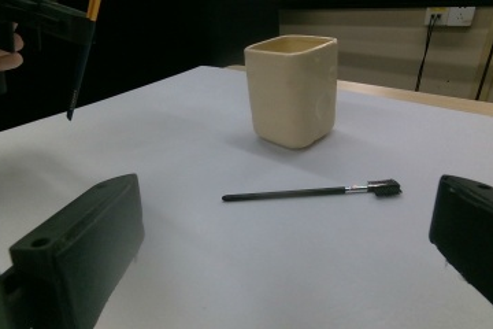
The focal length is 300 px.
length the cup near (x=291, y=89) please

Approximately 140 mm

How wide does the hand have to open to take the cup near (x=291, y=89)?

Approximately 98 mm

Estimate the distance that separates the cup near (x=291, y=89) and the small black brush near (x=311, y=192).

Approximately 105 mm

